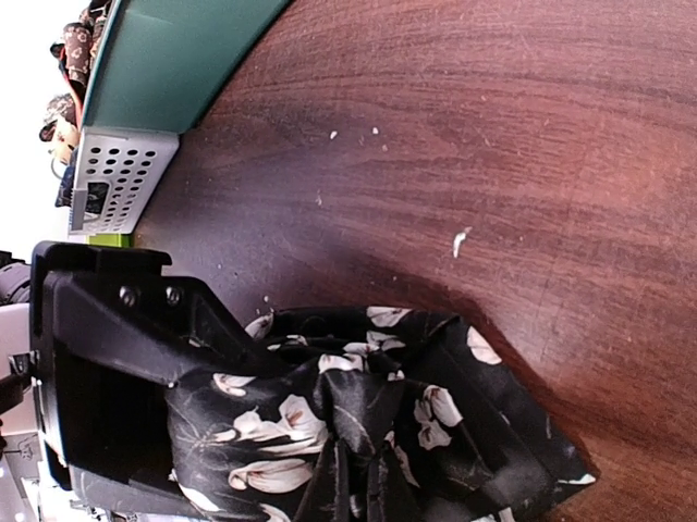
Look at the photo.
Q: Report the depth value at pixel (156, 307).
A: 11.6 cm.
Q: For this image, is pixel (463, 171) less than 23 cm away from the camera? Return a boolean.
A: True
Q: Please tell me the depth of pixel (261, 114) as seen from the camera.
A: 17.5 cm.
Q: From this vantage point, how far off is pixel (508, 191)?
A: 8.7 cm.
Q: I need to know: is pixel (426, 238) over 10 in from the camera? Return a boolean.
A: False
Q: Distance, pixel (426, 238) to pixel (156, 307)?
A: 9.3 cm.
